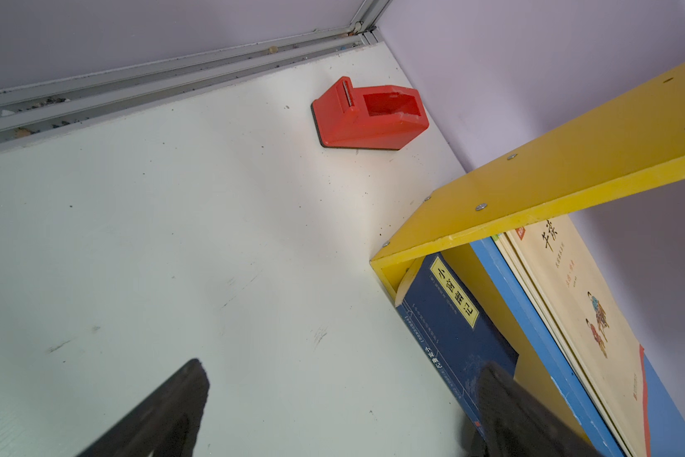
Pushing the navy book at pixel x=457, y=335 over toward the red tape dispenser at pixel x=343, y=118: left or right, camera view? left
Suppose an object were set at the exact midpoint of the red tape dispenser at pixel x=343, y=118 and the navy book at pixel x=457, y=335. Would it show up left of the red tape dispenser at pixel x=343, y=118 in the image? no
